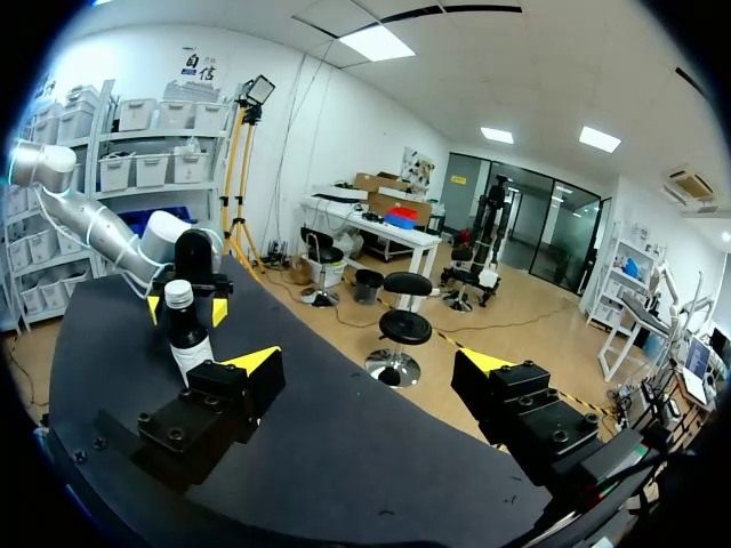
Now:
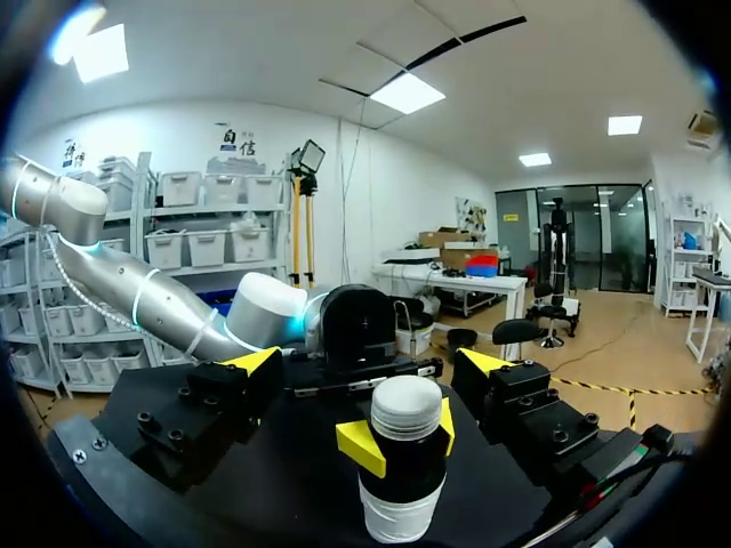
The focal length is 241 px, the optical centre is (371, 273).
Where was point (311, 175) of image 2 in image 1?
[257, 106]
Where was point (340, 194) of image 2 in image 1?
[286, 125]
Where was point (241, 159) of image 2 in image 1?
[199, 83]
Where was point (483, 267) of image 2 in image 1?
[401, 218]
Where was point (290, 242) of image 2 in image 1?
[225, 167]
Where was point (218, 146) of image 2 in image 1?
[180, 70]
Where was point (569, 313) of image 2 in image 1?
[483, 283]
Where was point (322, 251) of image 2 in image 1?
[257, 177]
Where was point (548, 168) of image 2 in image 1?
[509, 147]
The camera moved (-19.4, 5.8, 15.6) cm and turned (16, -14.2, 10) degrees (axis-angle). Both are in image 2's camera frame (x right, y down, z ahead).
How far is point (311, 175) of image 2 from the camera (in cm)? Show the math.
Match in image 1: (257, 106)
Lens distortion: too large to triangulate
Depth by eye ≈ 170.4 cm
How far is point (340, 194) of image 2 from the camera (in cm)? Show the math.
Match in image 1: (286, 125)
Lens distortion: too large to triangulate
Depth by eye ≈ 240.9 cm
